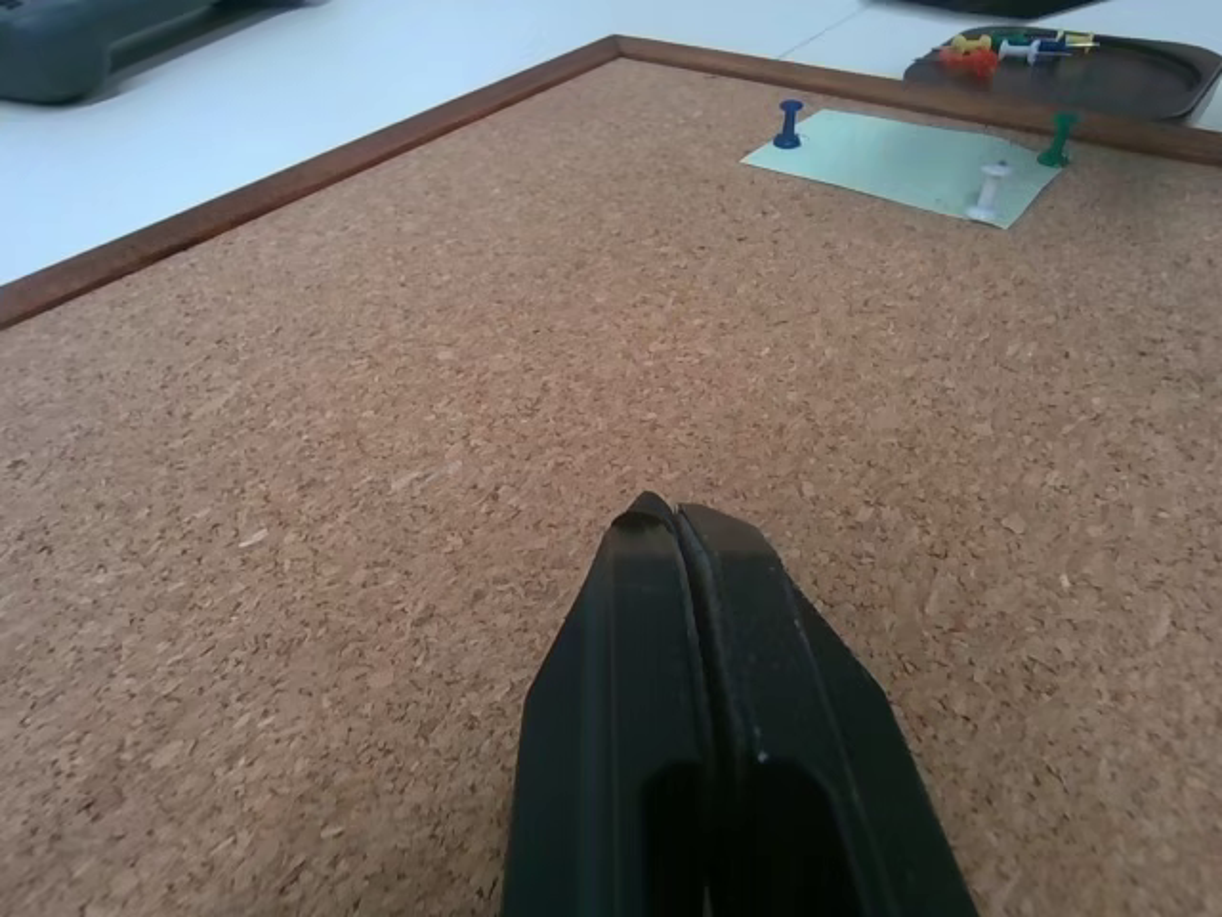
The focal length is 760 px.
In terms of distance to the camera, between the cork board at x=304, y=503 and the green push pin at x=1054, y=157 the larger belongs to the green push pin.
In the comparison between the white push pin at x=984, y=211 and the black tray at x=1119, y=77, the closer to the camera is the white push pin.
